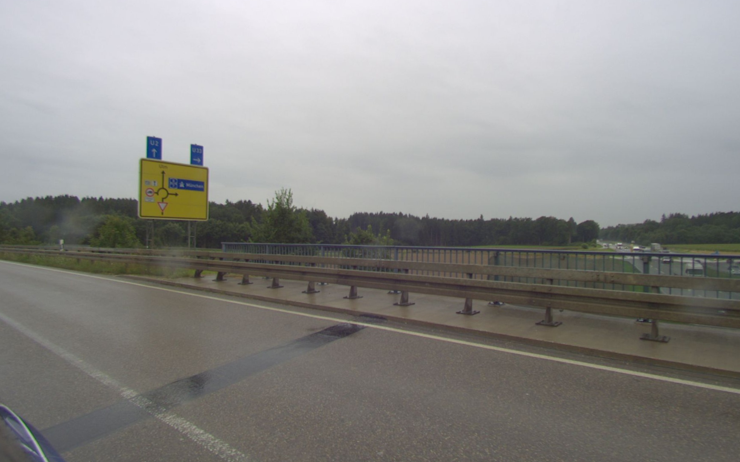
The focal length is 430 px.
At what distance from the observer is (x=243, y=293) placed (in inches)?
399

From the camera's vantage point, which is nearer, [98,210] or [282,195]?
[98,210]

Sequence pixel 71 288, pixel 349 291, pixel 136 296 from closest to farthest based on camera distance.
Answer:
pixel 349 291 < pixel 136 296 < pixel 71 288

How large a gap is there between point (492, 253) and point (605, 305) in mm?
2393

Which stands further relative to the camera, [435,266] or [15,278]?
[15,278]

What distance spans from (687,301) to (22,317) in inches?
421

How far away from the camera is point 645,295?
5.29 metres

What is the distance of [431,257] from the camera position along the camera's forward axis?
28.2ft

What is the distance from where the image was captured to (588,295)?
572cm

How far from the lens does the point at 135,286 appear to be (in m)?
12.9

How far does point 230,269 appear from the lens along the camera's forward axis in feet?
37.7

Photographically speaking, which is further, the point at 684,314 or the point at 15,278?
the point at 15,278

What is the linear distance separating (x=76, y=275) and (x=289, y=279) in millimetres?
12313

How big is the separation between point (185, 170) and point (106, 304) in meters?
10.5

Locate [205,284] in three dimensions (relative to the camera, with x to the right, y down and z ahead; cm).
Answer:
(-455, 144, 1179)

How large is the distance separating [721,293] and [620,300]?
1.47 meters

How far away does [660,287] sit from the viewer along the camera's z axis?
6.10 metres

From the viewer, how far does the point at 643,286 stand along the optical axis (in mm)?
6180

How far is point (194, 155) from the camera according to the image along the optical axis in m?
19.1

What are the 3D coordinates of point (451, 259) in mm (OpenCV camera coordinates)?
(1621, 548, 8425)

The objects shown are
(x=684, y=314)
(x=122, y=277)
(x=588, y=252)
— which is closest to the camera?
(x=684, y=314)

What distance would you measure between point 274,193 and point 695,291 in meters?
20.7

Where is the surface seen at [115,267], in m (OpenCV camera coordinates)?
(-10.14, 1.43, 16.95)
